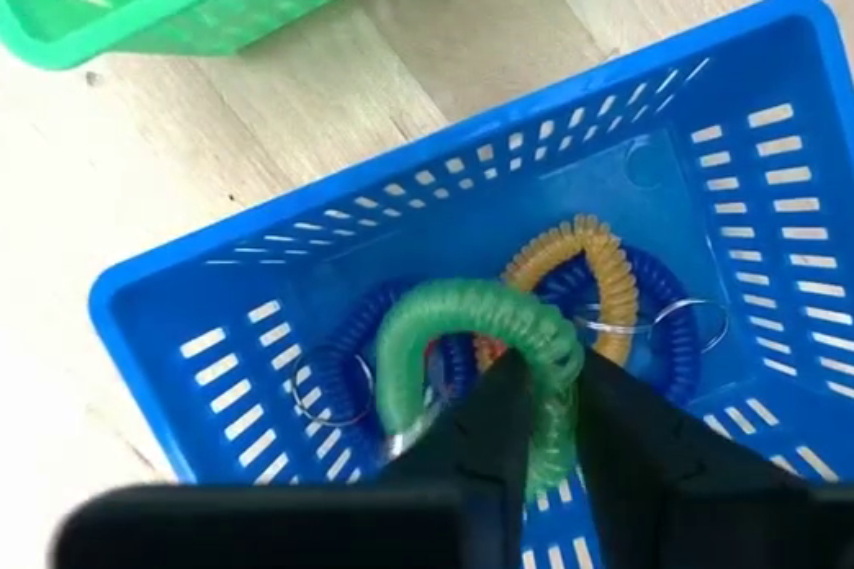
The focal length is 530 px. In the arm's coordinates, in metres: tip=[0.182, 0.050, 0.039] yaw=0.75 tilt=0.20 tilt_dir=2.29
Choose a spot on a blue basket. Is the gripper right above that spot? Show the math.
Blue basket: pixel (802, 203)
Where the gripper would land: (556, 371)
Offset right in the picture ≈ 0.058 m
Offset up in the picture ≈ 0.034 m
Picture right, in the arm's axes = (cos(yaw), sin(yaw)) = (cos(0.75), sin(0.75)) = (0.732, 0.682)
Picture up, in the arm's axes = (-sin(yaw), cos(yaw)) = (-0.682, 0.732)
Move = offset right × picture right + offset up × picture up = 0.058 × (0.732, 0.682) + 0.034 × (-0.682, 0.732) = (0.019, 0.064) m
Target = tip + move = (0.182, 0.050) + (0.019, 0.064) = (0.201, 0.114) m
Distance to move = √(0.019² + 0.064²) = 0.067 m
Lined up (within 0.02 m)? 0.067 ≥ 0.02, so no
